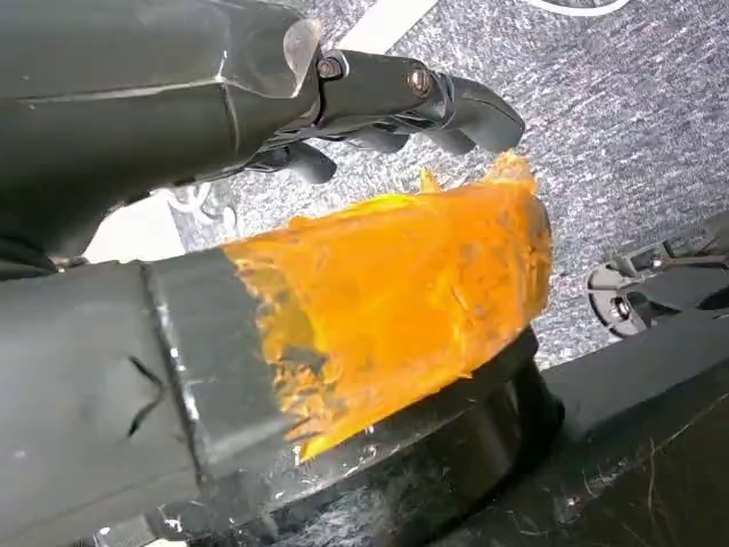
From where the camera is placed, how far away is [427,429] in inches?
3.71

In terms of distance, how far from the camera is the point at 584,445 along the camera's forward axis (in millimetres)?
102

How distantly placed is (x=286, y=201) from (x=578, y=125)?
1.691ft

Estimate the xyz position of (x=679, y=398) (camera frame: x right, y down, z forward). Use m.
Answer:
(0.073, 0.029, 0.106)

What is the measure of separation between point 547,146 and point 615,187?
9.1cm

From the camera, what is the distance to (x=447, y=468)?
0.097 m

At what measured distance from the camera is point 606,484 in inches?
3.75

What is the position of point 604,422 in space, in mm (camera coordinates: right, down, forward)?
(55, 34, 106)

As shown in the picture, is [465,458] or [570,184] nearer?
[465,458]

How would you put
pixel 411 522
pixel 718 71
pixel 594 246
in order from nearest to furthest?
pixel 411 522 < pixel 718 71 < pixel 594 246

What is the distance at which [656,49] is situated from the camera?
0.454m

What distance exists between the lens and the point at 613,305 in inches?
19.14

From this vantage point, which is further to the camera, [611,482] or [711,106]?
[711,106]

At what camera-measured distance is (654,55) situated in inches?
17.97

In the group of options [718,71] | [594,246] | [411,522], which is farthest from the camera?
[594,246]

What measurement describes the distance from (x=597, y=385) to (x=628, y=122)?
1.481ft

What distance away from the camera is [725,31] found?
415 mm

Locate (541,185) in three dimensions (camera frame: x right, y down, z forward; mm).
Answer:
(211, -105, 565)

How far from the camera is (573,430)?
0.358ft

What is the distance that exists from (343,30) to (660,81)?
0.443 meters

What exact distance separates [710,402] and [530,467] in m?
0.046

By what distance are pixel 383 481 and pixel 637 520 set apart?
53 mm
